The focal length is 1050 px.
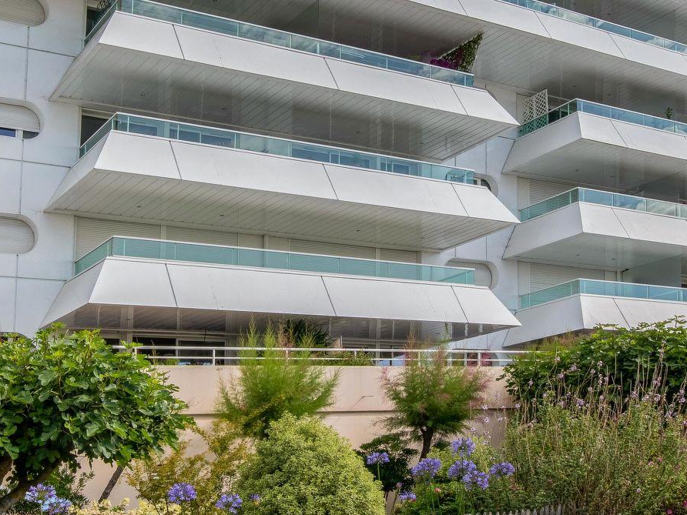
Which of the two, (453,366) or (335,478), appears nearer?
(335,478)

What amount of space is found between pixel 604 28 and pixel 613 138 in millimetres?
3844

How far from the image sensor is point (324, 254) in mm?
27944

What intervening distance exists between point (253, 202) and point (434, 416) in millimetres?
8158

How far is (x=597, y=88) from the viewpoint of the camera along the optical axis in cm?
3477

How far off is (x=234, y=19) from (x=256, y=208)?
525cm

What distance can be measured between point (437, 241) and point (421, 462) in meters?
16.0

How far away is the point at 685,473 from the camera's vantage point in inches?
557

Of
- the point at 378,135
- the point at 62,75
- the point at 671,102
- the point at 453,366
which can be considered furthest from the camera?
the point at 671,102

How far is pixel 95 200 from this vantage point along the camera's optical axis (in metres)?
23.8

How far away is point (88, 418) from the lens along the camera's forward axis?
1074 centimetres

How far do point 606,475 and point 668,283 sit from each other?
2447cm

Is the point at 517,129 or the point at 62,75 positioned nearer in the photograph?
the point at 62,75

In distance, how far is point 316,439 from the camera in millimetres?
11923

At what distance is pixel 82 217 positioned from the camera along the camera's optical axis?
2453 cm

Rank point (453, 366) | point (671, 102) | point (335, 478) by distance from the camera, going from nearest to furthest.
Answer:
1. point (335, 478)
2. point (453, 366)
3. point (671, 102)

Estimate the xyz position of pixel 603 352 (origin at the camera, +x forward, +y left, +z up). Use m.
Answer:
(19.10, -4.65, -1.69)

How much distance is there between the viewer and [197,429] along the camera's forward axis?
13.7 metres

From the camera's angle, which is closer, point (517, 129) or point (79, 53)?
point (79, 53)

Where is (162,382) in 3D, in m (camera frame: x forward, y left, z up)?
(11.87, 2.04, -1.40)

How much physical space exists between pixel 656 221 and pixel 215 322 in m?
14.8

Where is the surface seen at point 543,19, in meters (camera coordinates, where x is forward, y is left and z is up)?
(31.14, -5.96, 7.12)

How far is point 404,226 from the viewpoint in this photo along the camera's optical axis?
2833 cm
